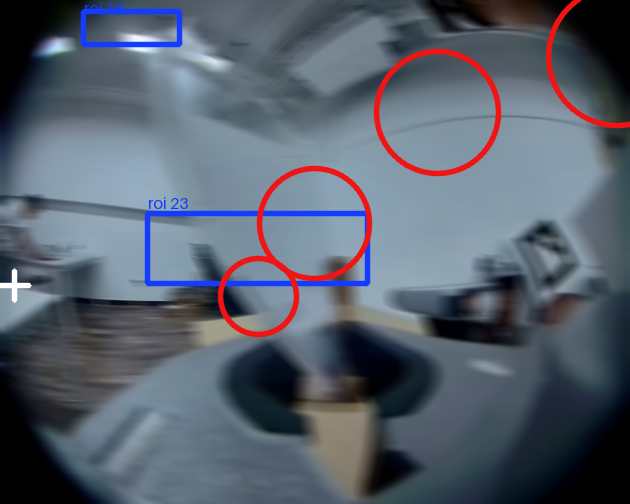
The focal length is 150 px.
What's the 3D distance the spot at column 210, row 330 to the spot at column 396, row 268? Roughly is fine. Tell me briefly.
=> Roughly 104 centimetres.
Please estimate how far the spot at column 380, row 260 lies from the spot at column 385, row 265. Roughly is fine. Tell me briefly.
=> Around 5 centimetres, point to point.
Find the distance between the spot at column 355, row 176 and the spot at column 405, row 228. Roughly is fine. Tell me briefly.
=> 59 centimetres
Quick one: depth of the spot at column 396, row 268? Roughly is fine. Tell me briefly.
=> It's roughly 88 centimetres from the lens.
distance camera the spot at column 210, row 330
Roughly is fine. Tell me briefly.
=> About 49 centimetres from the camera.
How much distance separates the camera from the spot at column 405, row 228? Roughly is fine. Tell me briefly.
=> The depth is 86 centimetres.
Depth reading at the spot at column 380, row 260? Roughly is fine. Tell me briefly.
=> It's 96 centimetres away.
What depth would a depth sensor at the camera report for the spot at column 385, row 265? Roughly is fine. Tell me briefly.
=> It's roughly 93 centimetres from the lens.
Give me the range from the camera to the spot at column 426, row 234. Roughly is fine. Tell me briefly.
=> About 77 centimetres.
